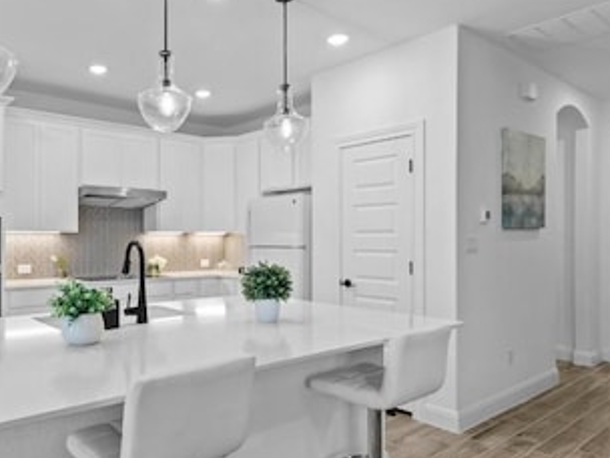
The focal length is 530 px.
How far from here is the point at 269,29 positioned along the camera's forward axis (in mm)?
3717

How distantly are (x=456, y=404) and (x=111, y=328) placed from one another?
8.49 ft

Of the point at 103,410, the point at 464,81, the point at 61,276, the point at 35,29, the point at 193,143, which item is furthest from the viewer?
the point at 193,143

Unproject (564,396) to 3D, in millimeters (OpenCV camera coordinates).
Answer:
(2014, 1368, 4870)

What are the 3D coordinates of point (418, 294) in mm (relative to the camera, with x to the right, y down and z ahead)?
(751, 471, 4073)

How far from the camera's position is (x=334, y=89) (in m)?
4.65

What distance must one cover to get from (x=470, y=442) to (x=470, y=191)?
166cm

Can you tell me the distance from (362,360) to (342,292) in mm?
1766

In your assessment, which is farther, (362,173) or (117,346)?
(362,173)

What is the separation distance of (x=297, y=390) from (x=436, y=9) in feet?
8.28

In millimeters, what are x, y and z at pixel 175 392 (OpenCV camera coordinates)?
(-349, 434, 1364)

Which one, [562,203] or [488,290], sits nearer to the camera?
[488,290]

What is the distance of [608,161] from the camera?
617cm

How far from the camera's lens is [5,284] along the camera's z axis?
13.2ft

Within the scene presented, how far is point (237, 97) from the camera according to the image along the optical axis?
5.46m

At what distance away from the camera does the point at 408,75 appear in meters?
4.16

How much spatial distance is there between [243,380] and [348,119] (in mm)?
3292

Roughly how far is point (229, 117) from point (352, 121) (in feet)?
7.48

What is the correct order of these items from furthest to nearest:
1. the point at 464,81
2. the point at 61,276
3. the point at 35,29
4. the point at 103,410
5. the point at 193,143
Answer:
the point at 193,143, the point at 61,276, the point at 464,81, the point at 35,29, the point at 103,410

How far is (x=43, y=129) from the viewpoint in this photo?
14.7 feet

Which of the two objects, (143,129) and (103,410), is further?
(143,129)

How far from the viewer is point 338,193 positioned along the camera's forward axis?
4.56 meters

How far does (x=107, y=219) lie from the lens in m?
5.37
